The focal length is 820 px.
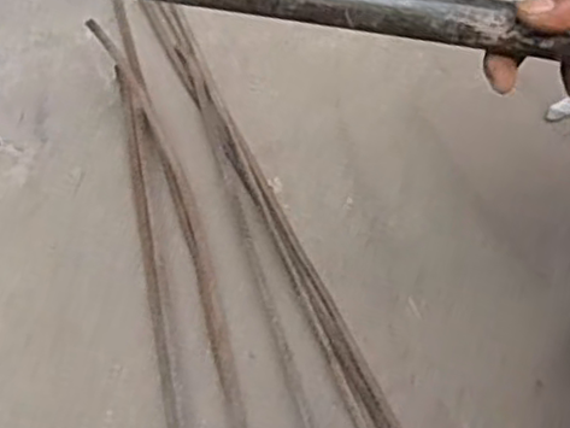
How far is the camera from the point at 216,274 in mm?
642

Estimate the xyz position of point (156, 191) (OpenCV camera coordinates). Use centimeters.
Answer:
(-10.4, -1.9, 67.1)

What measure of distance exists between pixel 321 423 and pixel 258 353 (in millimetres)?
72

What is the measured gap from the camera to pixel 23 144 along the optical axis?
72.9 cm

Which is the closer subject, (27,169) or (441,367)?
(441,367)

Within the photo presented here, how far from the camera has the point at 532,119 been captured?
70.7 cm

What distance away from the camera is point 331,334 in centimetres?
62.0

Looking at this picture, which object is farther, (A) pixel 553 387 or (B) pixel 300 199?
(B) pixel 300 199

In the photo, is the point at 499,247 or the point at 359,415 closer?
the point at 359,415

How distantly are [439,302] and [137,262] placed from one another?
245 millimetres

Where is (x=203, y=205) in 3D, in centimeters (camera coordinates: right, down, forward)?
(-6.5, -0.7, 66.5)

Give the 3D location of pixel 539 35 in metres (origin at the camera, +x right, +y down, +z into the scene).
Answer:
(0.130, -0.091, 0.407)

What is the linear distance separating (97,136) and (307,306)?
0.251 meters

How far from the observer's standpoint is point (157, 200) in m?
0.669

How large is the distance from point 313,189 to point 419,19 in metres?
0.293

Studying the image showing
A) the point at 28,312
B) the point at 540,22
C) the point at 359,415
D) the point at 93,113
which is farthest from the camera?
the point at 93,113

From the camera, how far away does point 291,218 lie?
67.5cm

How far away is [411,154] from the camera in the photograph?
0.706 m

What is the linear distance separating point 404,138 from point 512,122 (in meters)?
0.097

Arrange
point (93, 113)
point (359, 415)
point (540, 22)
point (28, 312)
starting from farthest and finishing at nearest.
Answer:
point (93, 113) > point (28, 312) > point (359, 415) > point (540, 22)

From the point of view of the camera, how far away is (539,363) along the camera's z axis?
60.9cm

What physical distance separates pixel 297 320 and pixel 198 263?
0.296ft

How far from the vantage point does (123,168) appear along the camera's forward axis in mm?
714
